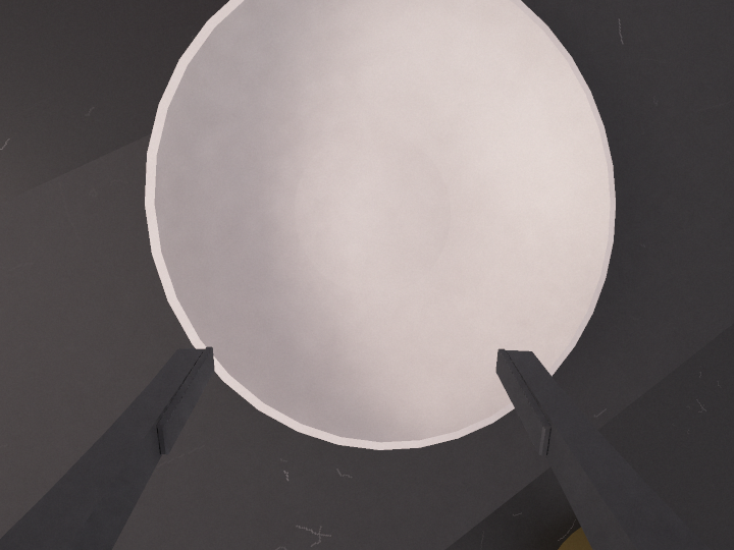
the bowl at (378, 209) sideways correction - Right 0.4 inches.
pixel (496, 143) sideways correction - Right 2.7 inches.
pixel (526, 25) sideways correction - Right 2.8 inches.
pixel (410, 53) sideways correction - Right 1.0 inches.
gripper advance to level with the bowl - 4.7 inches.
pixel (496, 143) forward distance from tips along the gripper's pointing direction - 5.3 inches.
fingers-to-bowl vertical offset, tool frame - Up 0.6 inches.
